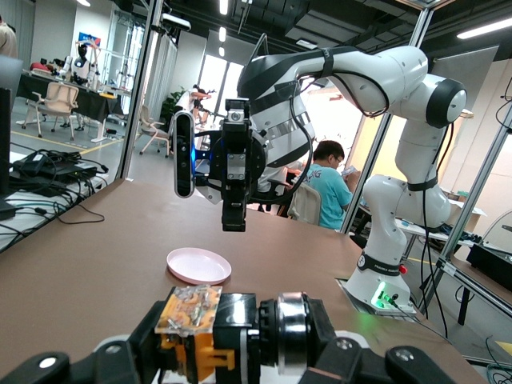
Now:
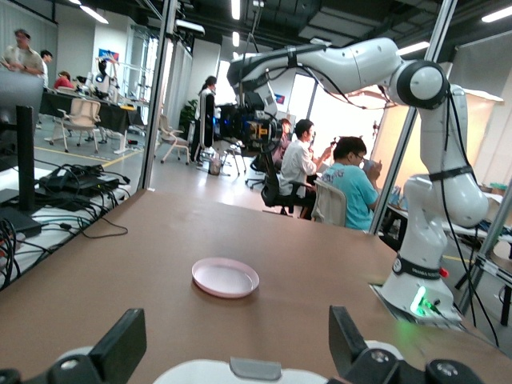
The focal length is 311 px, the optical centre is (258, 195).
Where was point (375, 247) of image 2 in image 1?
[345, 245]
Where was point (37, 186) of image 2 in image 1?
[11, 169]
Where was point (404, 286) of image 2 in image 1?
[366, 280]
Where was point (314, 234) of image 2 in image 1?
[288, 230]
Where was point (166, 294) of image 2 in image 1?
[140, 280]
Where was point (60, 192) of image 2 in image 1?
[35, 177]
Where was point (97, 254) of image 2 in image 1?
[72, 239]
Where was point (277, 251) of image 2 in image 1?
[250, 244]
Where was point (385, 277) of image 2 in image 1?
[350, 272]
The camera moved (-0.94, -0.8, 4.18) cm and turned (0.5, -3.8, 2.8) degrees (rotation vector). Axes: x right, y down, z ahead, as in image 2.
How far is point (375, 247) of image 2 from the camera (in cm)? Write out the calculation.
Same point in image 1: (345, 245)
Lens distortion: small
Without the rotation = (345, 245) rotated by (-0.5, 3.8, -2.8) degrees = (370, 244)
Shift in x = 370 − 375 = -5 px, too small to triangulate
Depth ≈ 140.8 cm
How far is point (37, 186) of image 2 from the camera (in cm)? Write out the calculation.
Same point in image 1: (11, 169)
Lens distortion: small
Without the rotation = (11, 169) rotated by (-0.5, 3.8, -2.8) degrees = (42, 184)
Shift in x = 42 − 37 = 5 px, too small to triangulate
Depth ≈ 112.1 cm
